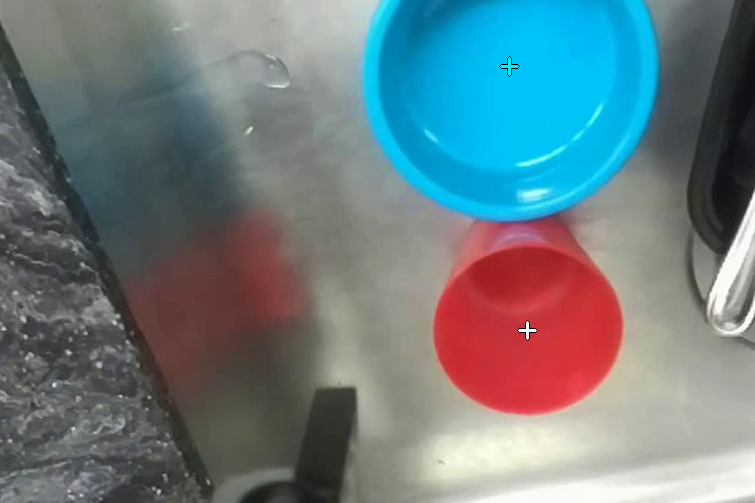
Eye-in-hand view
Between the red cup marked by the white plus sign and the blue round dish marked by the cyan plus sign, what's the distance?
11.9 cm.
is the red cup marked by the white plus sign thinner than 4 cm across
No.
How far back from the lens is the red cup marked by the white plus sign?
40.1 cm.
